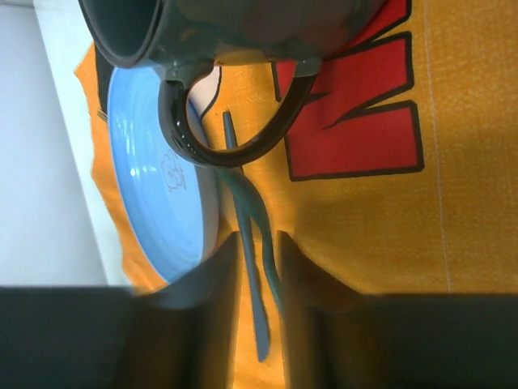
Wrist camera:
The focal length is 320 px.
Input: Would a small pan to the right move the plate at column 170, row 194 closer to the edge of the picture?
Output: yes
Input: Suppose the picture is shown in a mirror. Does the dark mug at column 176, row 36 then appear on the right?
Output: yes
